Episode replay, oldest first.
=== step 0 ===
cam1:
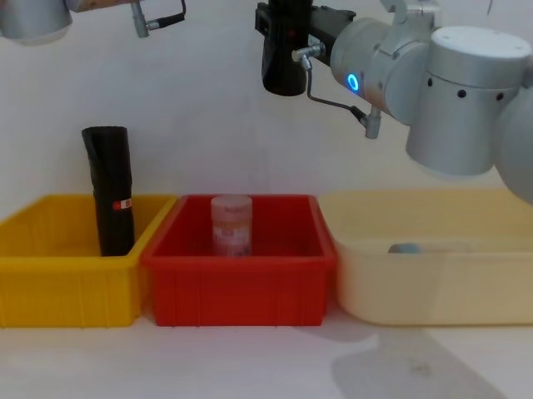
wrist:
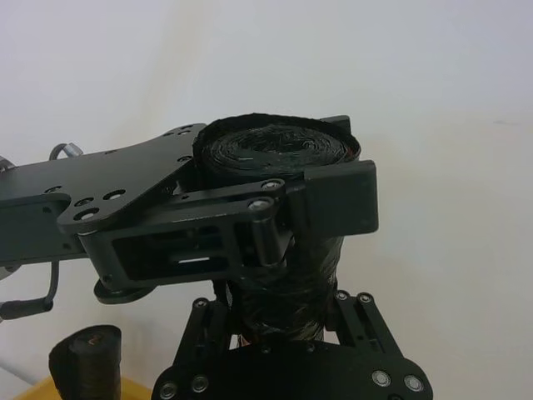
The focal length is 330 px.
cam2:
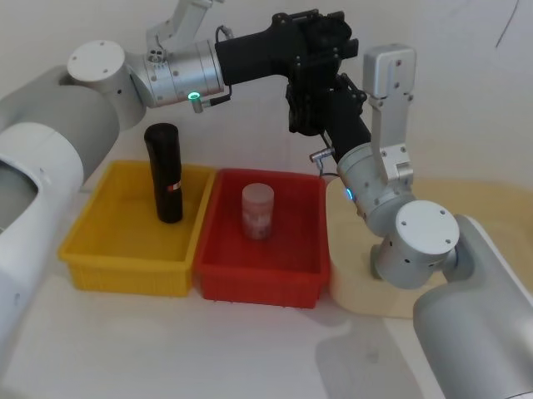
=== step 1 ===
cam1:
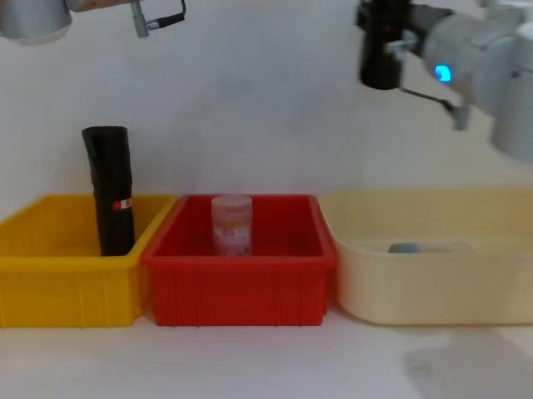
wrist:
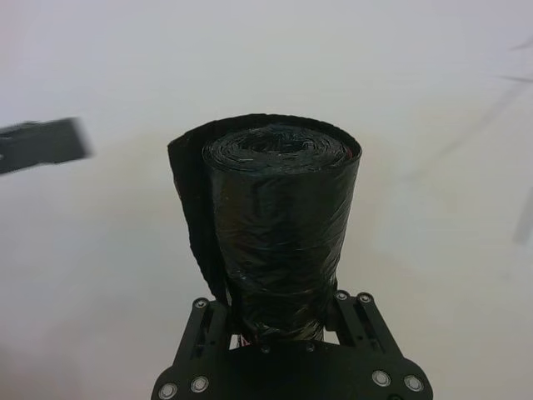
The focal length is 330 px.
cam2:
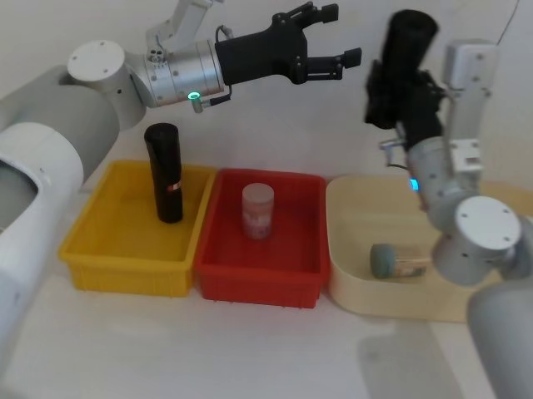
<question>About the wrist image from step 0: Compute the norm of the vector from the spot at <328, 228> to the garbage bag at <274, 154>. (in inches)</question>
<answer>About 1.2 inches.</answer>
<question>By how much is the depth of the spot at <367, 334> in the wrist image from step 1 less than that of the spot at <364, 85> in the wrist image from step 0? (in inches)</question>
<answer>4.2 inches.</answer>
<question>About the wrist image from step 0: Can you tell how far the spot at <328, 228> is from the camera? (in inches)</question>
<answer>About 3.8 inches.</answer>
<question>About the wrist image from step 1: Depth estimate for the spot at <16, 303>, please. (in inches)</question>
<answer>About 12.2 inches.</answer>
